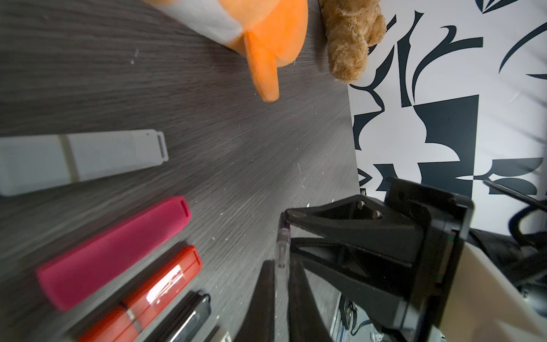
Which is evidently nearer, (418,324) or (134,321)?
(134,321)

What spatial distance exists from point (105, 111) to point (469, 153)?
73.7 centimetres

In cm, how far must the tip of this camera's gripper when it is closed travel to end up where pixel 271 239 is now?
10.6

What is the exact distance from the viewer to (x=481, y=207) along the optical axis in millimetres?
552

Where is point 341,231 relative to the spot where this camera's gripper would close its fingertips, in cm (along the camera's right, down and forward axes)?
(3.8, -1.3, 1.9)

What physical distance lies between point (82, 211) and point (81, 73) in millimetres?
56

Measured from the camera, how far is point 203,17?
0.274 ft

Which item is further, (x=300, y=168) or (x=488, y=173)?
(x=488, y=173)

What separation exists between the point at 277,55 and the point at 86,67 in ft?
0.354

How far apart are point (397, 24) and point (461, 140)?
33.6cm

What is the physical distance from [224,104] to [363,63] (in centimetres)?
26.2

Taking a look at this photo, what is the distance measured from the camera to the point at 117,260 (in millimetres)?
84

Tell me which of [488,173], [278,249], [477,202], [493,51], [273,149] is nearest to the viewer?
[278,249]

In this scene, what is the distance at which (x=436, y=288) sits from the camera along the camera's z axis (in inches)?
4.31

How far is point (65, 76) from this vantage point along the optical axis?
7.9 centimetres

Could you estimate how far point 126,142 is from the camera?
0.089 meters

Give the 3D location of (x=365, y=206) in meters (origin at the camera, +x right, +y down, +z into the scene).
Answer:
(0.066, 0.030, 0.145)

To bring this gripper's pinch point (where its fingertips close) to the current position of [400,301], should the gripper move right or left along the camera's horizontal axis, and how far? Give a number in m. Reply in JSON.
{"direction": "right", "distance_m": 0.069}

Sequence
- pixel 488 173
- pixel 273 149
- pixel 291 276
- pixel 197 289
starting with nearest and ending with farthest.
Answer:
pixel 291 276 < pixel 197 289 < pixel 273 149 < pixel 488 173

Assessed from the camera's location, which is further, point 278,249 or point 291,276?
point 278,249

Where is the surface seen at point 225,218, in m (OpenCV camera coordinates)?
(-0.041, 0.039, 0.147)

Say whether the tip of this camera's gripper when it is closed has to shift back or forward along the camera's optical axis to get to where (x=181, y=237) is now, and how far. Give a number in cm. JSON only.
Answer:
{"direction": "forward", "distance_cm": 2.2}

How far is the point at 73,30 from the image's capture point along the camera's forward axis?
81mm

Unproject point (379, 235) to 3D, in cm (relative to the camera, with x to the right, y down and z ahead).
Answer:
(5.8, 3.8, 11.0)

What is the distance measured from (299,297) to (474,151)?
685 millimetres

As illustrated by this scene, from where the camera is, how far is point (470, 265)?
10.1 cm

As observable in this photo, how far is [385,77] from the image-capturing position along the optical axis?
0.549 meters
